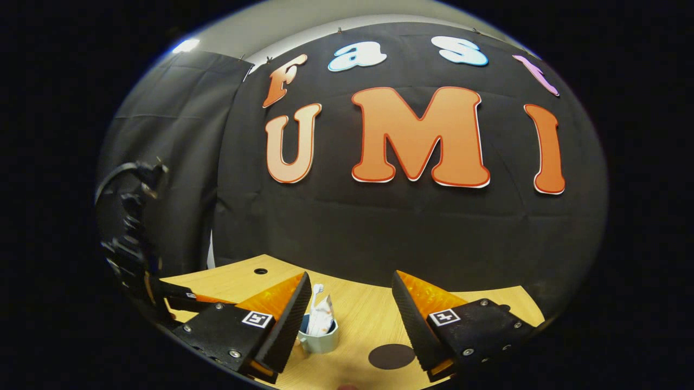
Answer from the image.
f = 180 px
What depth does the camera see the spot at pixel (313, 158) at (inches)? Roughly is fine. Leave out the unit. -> 20
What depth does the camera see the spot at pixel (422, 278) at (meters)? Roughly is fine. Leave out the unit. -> 0.41
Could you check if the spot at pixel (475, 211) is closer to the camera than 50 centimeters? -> yes
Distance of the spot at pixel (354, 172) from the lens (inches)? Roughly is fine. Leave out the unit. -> 18
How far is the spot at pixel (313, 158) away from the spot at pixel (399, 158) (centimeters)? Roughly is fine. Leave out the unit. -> 26
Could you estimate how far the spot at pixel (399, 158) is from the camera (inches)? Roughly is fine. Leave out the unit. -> 15
